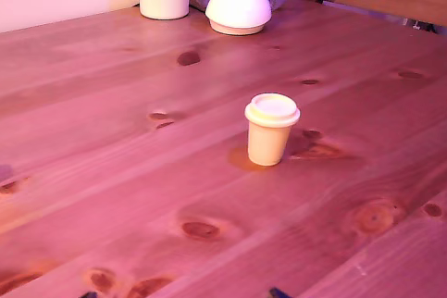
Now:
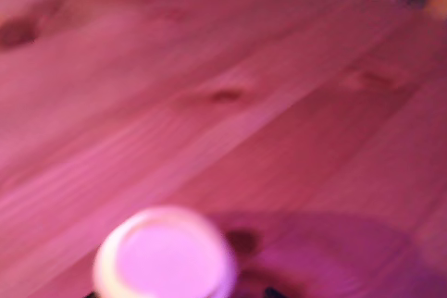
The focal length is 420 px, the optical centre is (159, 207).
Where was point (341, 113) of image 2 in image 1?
[381, 89]
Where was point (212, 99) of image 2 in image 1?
[300, 83]
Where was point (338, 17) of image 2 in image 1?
[392, 44]
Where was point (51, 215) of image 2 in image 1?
[216, 122]
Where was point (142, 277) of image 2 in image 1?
[264, 109]
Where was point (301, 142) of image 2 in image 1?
[352, 100]
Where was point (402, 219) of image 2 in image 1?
[406, 131]
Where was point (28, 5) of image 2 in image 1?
[193, 45]
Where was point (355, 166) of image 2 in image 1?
[384, 111]
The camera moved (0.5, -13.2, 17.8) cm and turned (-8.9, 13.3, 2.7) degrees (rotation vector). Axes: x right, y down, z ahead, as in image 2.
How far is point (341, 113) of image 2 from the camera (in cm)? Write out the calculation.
Match in image 1: (381, 89)
Lens distortion: small
Corrected for the turn = (381, 89) rotated by (8.9, -13.3, -2.7) degrees = (270, 21)
Shift in y = 21 - 113 = -92 px
Pixels from centre = 21 - 207 = -186 px
Depth = (focal length · move down - pixels from centre · move ahead) / shift = (420 · (-13.2) - (-186) · 17.8) / (-92) = (-5544 - (-3310.8)) / (-92) = -2233.2 / (-92) = 24.3 cm
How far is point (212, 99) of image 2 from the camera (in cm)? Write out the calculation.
Match in image 1: (300, 83)
Lens distortion: small
Corrected for the turn = (300, 83) rotated by (8.9, -13.3, -2.7) degrees = (195, 12)
Shift in y = 12 - 99 = -87 px
Pixels from centre = 12 - 207 = -195 px
Depth = (focal length · move down - pixels from centre · move ahead) / shift = (420 · (-13.2) - (-195) · 17.8) / (-87) = (-5544 - (-3471)) / (-87) = -2073 / (-87) = 23.8 cm
